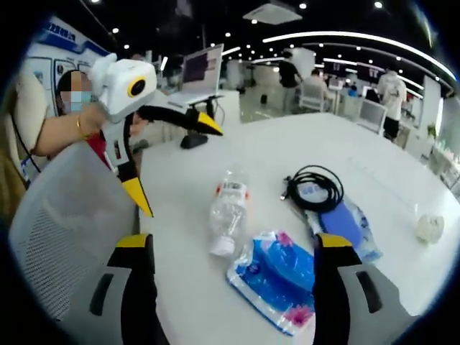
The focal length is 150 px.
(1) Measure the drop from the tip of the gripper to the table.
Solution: Around 9.1cm.
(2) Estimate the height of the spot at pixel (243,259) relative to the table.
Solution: Around 2.5cm.
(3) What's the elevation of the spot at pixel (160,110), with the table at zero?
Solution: Around 17.8cm.
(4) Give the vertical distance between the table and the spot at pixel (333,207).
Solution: Around 1.9cm.
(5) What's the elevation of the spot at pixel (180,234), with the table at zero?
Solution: Around 0.0cm.
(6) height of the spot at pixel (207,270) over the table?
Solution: Around 0.0cm.
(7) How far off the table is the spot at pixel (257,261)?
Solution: Around 2.0cm.
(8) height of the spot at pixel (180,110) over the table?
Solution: Around 17.1cm.
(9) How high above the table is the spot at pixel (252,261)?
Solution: Around 2.0cm.
